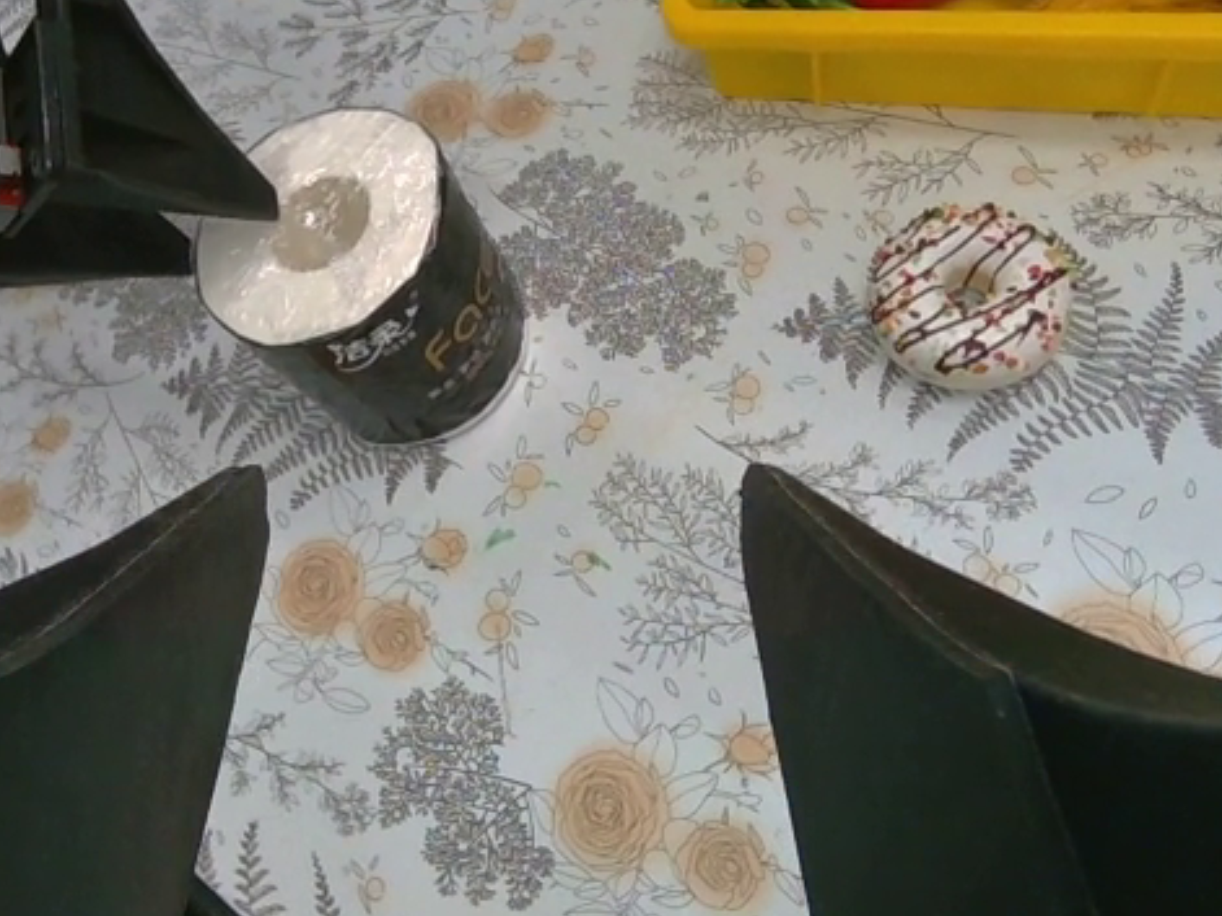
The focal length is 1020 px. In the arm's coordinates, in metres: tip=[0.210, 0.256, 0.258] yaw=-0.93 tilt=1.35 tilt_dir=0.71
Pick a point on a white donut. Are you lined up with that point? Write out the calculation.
White donut: at (966, 286)
Going straight down, the gripper lands at: (721, 717)
Gap right in the image ≈ 0.103 m
Gap up in the image ≈ 0.138 m
Image right, in the arm's axes = (cos(yaw), sin(yaw)) = (cos(-0.93), sin(-0.93)) = (0.598, -0.802)
Image up, in the arm's axes = (-sin(yaw), cos(yaw)) = (0.802, 0.598)
Move = gap right × image right + gap up × image up = 0.103 × (0.598, -0.802) + 0.138 × (0.802, 0.598) = (0.172, 0.000) m
New position = tip + move = (0.210, 0.256) + (0.172, 0.000) = (0.382, 0.256) m
Distance to move = √(0.172² + 0.000²) = 0.172 m
Lined up (within 0.02 m)? 0.172 ≥ 0.02, so no
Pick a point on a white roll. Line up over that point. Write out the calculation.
White roll: at (356, 175)
Going straight down, the gripper lands at: (721, 717)
Gap right in the image ≈ -0.100 m
Gap up in the image ≈ 0.177 m
Image right, in the arm's axes = (cos(yaw), sin(yaw)) = (cos(-0.93), sin(-0.93)) = (0.598, -0.802)
Image up, in the arm's axes = (-sin(yaw), cos(yaw)) = (0.802, 0.598)
Move = gap right × image right + gap up × image up = -0.100 × (0.598, -0.802) + 0.177 × (0.802, 0.598) = (0.082, 0.186) m
New position = tip + move = (0.210, 0.256) + (0.082, 0.186) = (0.292, 0.442) m
Distance to move = √(0.082² + 0.186²) = 0.203 m
Lined up before the move (within 0.02 m)? 0.203 ≥ 0.02, so no
